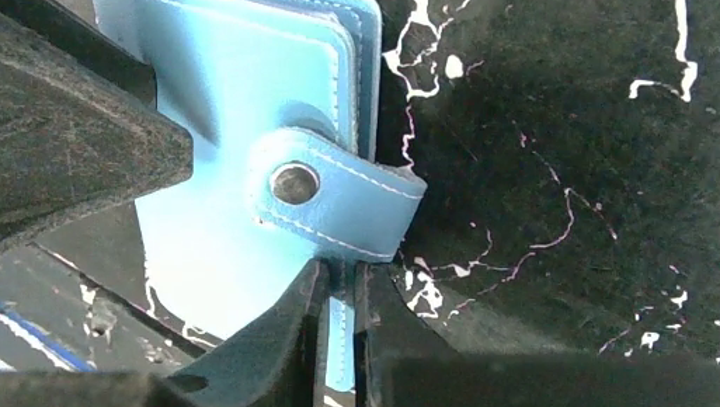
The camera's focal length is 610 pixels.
Query: the spot at pixel (80, 226) further from lens than the spot at pixel (658, 324)
Return a boolean.
Result: true
Query: Estimate how far the spot at pixel (265, 114) lies from the spot at pixel (164, 39) in the physical scene. In cm, please. A rough figure will do.
Result: Roughly 3 cm in a straight line.
Query: How far are the spot at pixel (97, 55) and the spot at pixel (80, 226) from each other? In cm, please. A rough figure will do.
Result: I get 12 cm.
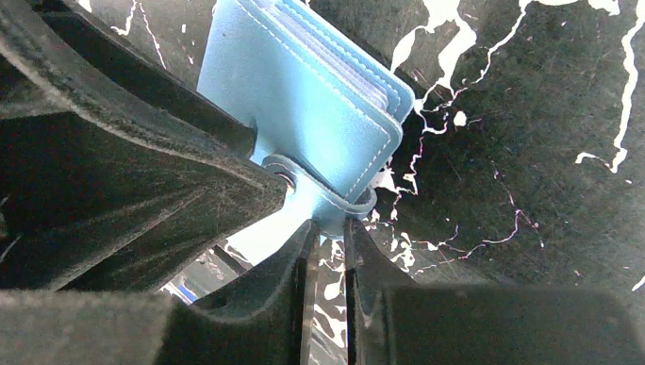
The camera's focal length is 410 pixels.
Query: Estimate how far the spot at pixel (110, 33) lies from the spot at pixel (311, 65) in the physical scene. In cm, please. A rough figure will do.
Result: Roughly 5 cm in a straight line.
Query: How far are the spot at pixel (129, 160) and the spot at pixel (292, 29) from each other? In cm, please. A rough figure will do.
Result: I get 6 cm.
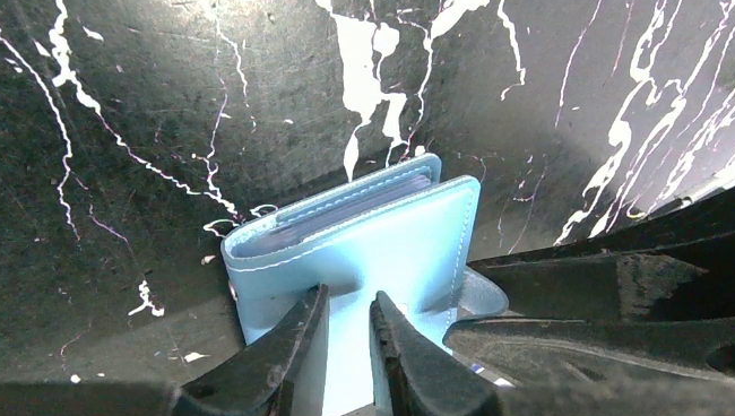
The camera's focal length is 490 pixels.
Query: Estimate how far the spot at pixel (714, 303) lies from the spot at pixel (596, 42) in the physical scene. In cm, please. A rough figure will do.
Result: Roughly 10 cm in a straight line.
Query: How far are the spot at pixel (287, 1) and the spot at pixel (67, 5) from each other? In cm, please. A rough figure will do.
Result: I get 4 cm.
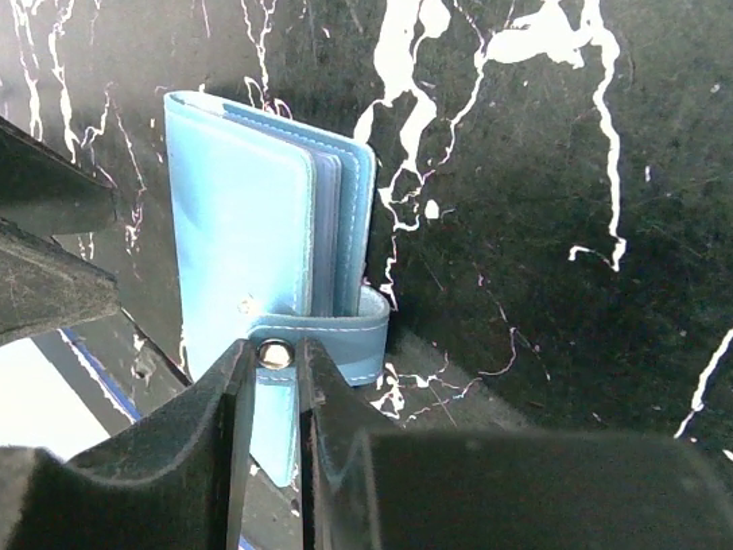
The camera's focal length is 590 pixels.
Query: Estimate how far the spot at pixel (480, 533) lies from the spot at pixel (6, 251) in the physical scene. In cm, please. A rough figure will do.
Result: Roughly 13 cm in a straight line.
Query: How far are the spot at pixel (267, 398) and the spot at pixel (167, 279) from each other? In cm, please. A rough figure will do.
Result: I get 10 cm.
